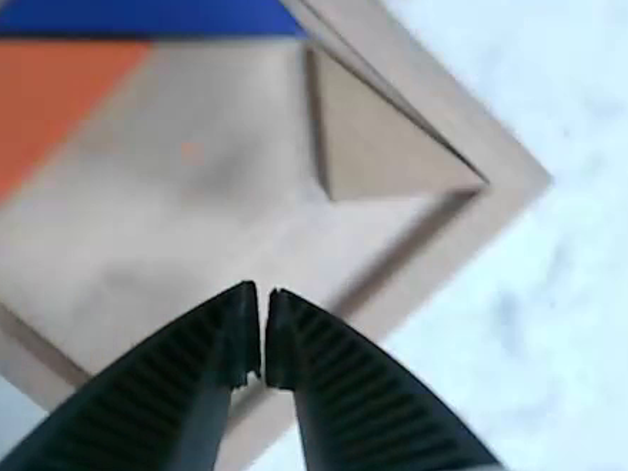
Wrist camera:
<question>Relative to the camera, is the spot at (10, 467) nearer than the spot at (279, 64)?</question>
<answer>yes</answer>
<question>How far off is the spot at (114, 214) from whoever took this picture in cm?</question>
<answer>roughly 15.0 centimeters</answer>
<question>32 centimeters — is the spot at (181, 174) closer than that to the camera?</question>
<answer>yes</answer>
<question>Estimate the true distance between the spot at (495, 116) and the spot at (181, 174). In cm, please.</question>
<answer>roughly 7.2 centimeters</answer>
